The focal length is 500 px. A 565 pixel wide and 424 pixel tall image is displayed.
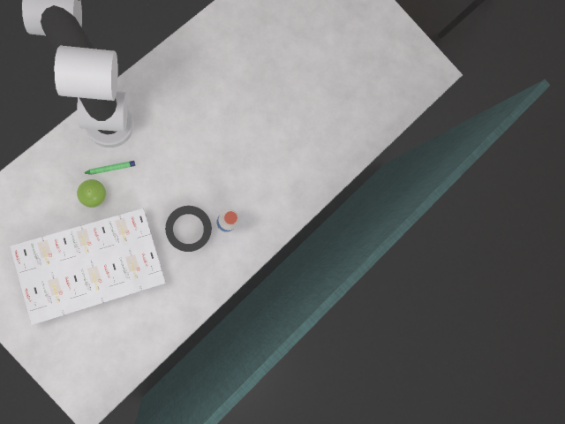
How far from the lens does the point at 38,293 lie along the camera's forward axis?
110.2 centimetres

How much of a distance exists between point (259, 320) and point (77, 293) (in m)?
0.528

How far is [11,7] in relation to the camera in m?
1.958

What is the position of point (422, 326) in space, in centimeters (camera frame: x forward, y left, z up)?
(215.8, -58.7, -48.1)

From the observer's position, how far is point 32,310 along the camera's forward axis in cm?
109.5

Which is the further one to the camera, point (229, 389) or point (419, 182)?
point (419, 182)

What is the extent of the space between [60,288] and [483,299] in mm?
1779

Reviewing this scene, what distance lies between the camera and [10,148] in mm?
1893

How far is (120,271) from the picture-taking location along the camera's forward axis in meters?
1.145

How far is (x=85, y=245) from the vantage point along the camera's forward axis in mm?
1136

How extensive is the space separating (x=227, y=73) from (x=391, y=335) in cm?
133.6

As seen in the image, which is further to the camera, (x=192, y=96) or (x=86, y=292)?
(x=192, y=96)

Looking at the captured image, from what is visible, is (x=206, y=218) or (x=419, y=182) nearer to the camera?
(x=206, y=218)

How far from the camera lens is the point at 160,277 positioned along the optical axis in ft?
3.814

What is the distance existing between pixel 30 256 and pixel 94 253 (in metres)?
0.140

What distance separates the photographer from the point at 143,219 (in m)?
1.170

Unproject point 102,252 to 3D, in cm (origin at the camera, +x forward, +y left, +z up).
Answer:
(114.2, 41.7, -9.3)
